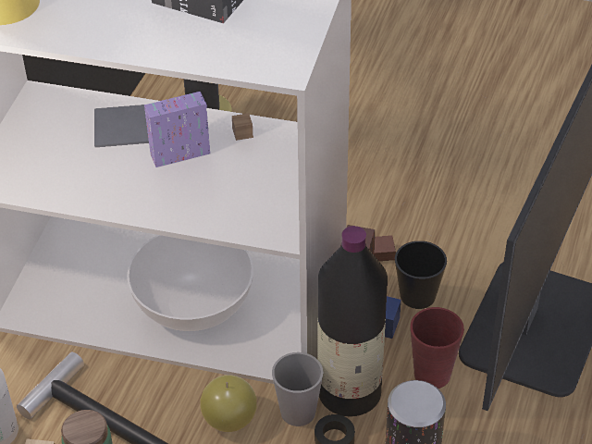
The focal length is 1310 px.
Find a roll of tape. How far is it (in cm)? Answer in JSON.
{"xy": [334, 424], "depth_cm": 175.9}
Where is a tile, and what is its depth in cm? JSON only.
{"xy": [120, 126], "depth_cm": 179.2}
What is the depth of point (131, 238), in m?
2.015
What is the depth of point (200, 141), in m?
1.734
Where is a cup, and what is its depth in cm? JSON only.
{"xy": [438, 335], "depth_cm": 181.2}
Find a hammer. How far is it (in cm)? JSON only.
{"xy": [80, 401], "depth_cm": 177.5}
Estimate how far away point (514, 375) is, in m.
1.817
